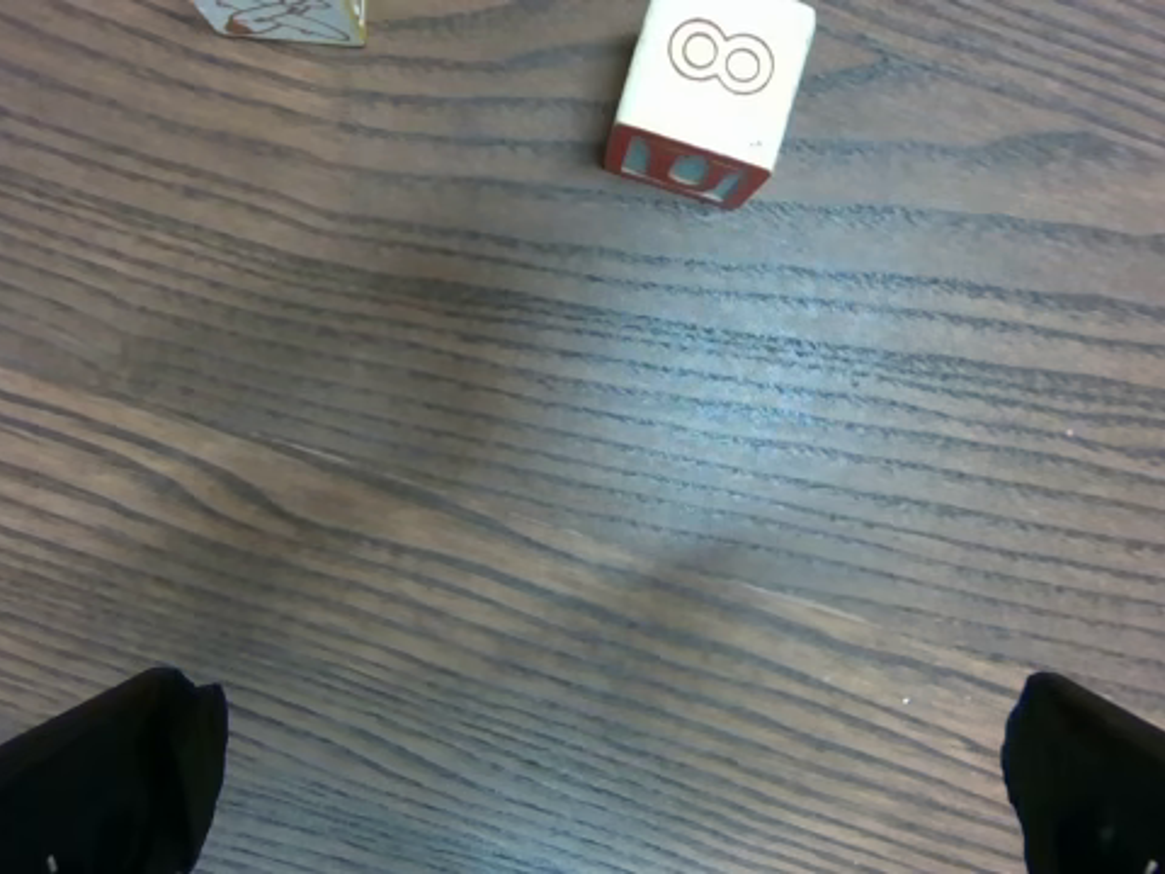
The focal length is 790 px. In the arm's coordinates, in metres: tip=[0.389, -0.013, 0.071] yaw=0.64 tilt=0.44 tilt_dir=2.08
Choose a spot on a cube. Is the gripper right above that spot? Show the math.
Cube: at (719, 57)
Where the gripper would land: (559, 588)
Offset right in the picture ~ 0.027 m
Offset up in the picture ~ 0.103 m
Picture right, in the arm's axes = (cos(yaw), sin(yaw)) = (cos(0.64), sin(0.64)) = (0.802, 0.597)
Picture up, in the arm's axes = (-sin(yaw), cos(yaw)) = (-0.597, 0.802)
Move = offset right * picture right + offset up * picture up = 0.027 * (0.802, 0.597) + 0.103 * (-0.597, 0.802) = (-0.040, 0.099) m
New position = tip + move = (0.389, -0.013) + (-0.040, 0.099) = (0.349, 0.086) m
Distance to move = sqrt((-0.040)**2 + 0.099**2) = 0.107 m
Lined up (within 0.02 m)? 0.107 >= 0.02, so no
